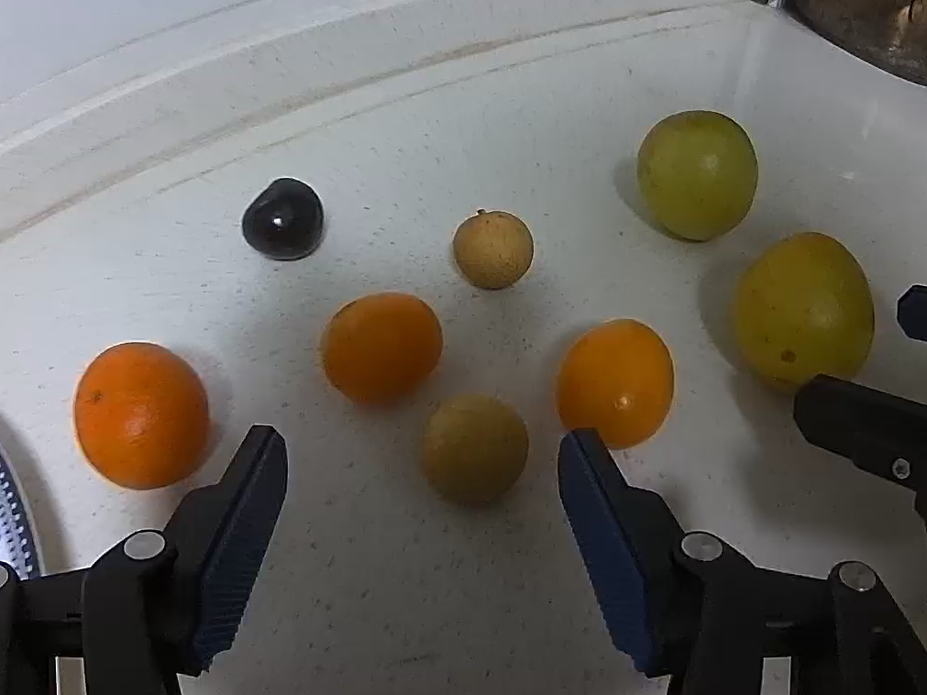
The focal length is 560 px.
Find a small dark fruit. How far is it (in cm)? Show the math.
Position in the image: (282, 223)
Edges: (258, 251), (315, 193)
Size in pixels = sqrt((315 - 258)^2 + (251 - 193)^2) = 81 px
Actual size: about 2.9 cm
Distance = focal length * actual size / size in pixels = 560 * 2.9 / 81 = 20.0 cm
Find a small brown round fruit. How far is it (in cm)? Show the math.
Position in the image: (491, 244)
Edges: (453, 249), (533, 249)
Size in pixels = 533 - 453 = 80 px
Actual size: about 2.6 cm
Distance = focal length * actual size / size in pixels = 560 * 2.6 / 80 = 18.2 cm
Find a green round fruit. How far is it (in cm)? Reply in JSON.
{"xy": [695, 160], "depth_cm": 17.6}
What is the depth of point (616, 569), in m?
0.077
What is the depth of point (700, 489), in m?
0.136
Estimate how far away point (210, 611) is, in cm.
6.7
